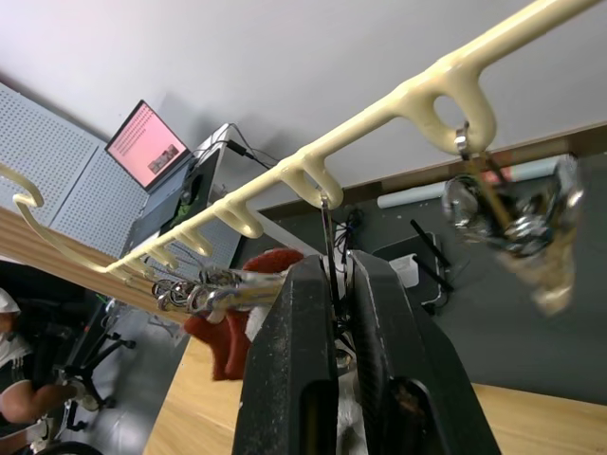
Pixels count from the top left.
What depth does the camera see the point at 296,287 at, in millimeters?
79 mm
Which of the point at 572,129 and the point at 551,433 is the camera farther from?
the point at 572,129
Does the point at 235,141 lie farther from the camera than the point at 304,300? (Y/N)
Y
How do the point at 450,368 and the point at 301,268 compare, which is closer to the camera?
the point at 450,368
